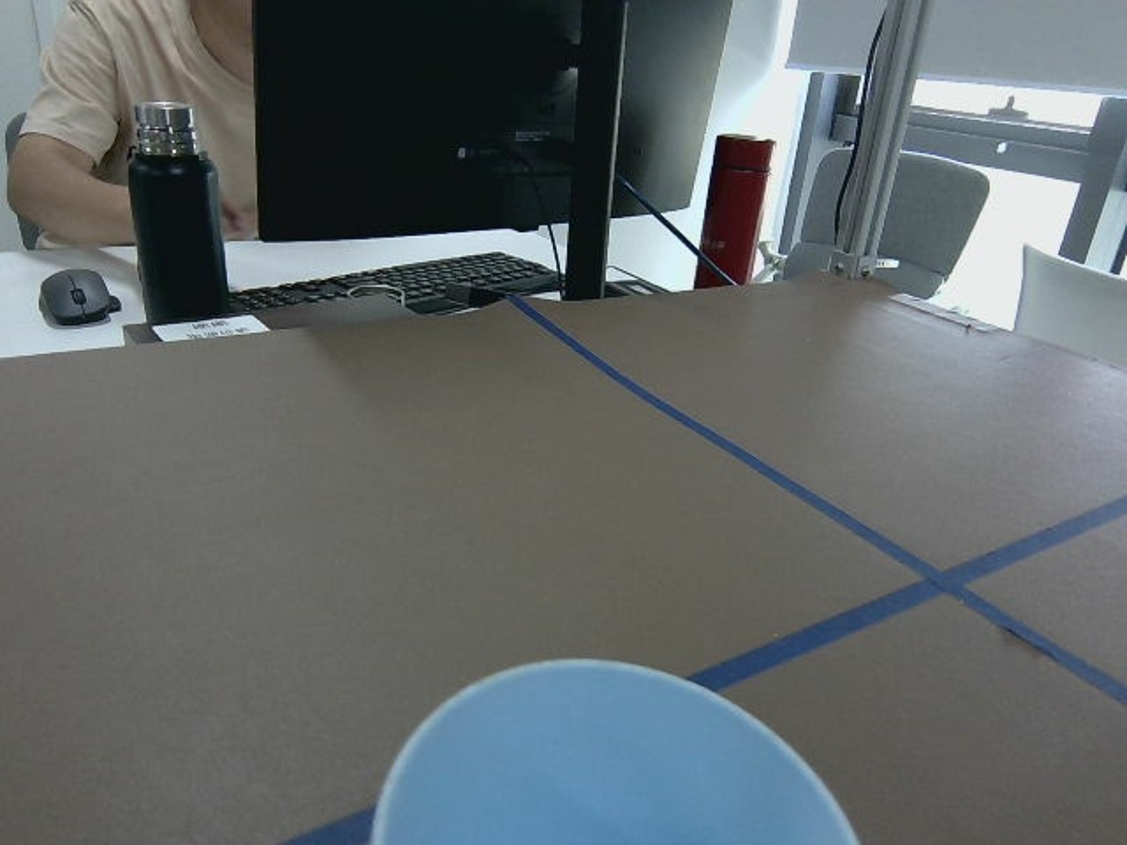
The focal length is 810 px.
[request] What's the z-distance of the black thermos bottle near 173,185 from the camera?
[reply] 656 mm.
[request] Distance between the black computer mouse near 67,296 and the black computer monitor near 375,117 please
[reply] 421 mm.
